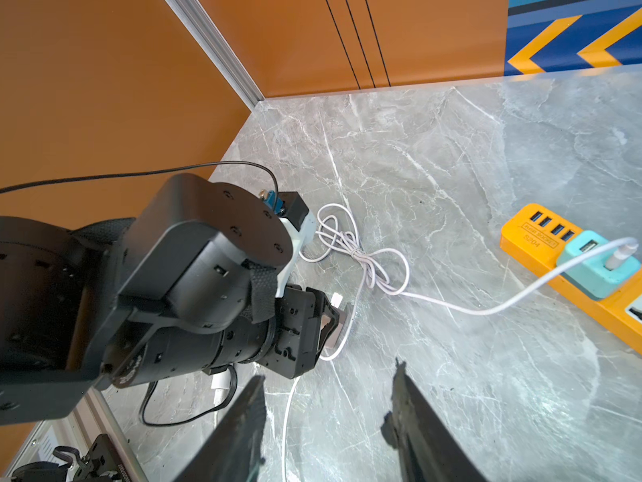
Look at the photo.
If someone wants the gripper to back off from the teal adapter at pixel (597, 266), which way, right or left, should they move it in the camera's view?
left
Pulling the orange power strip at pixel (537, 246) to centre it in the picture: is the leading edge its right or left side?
left
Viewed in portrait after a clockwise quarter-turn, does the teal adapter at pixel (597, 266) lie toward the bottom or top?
bottom
